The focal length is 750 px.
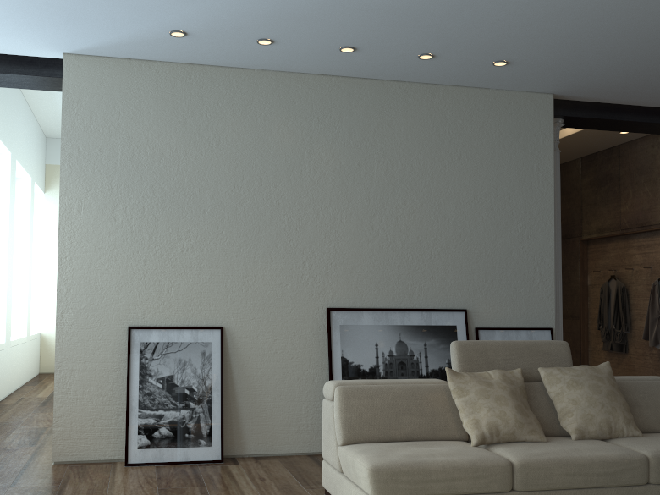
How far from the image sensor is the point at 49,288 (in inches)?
489

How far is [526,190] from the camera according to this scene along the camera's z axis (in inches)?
252

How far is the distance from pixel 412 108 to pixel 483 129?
64cm

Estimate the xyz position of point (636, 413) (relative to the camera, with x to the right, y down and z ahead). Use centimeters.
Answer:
(188, 102, 463)

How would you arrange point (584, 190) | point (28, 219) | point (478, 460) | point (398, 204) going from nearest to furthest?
1. point (478, 460)
2. point (398, 204)
3. point (584, 190)
4. point (28, 219)

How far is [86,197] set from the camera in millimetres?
5501

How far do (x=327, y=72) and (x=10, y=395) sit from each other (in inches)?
240

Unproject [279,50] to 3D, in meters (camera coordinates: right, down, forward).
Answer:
(-0.37, -1.43, 5.47)

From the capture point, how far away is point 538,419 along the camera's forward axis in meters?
4.45

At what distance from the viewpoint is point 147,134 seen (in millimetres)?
5648

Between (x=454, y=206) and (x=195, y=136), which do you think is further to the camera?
(x=454, y=206)

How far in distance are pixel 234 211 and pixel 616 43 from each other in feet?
9.82

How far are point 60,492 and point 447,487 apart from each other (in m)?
2.37

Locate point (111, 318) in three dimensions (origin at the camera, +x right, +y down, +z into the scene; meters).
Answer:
(-1.61, 0.52, 5.48)

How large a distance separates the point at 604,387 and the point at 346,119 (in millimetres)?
2860

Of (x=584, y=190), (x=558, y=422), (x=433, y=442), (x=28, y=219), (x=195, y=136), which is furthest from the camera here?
(x=28, y=219)

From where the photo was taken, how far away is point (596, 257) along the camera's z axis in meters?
9.03

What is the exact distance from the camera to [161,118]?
568 centimetres

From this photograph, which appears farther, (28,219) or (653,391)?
(28,219)

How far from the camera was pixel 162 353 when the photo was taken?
5.51m

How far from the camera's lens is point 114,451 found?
17.8 feet

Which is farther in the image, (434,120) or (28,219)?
(28,219)

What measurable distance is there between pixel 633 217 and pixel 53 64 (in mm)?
6058
